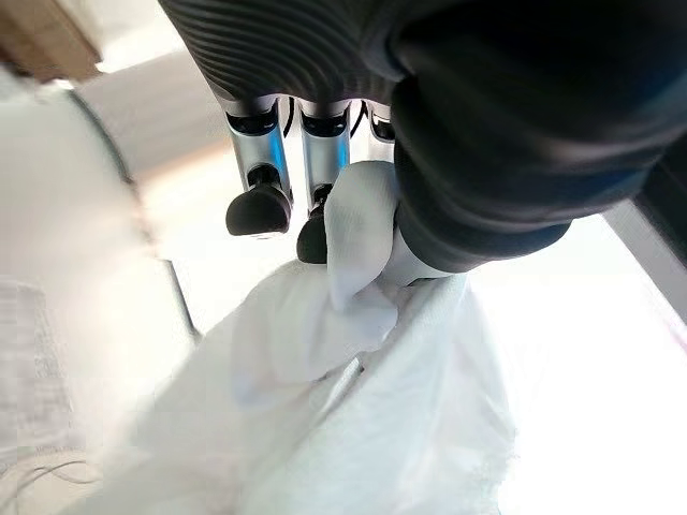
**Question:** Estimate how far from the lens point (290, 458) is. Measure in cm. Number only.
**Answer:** 10.7

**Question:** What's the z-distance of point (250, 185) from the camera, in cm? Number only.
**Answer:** 13.2

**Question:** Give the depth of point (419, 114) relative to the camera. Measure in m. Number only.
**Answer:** 0.051

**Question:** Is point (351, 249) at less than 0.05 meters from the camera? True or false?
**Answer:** False.

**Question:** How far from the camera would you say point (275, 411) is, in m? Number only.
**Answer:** 0.110

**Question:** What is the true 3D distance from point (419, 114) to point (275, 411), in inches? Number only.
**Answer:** 3.9

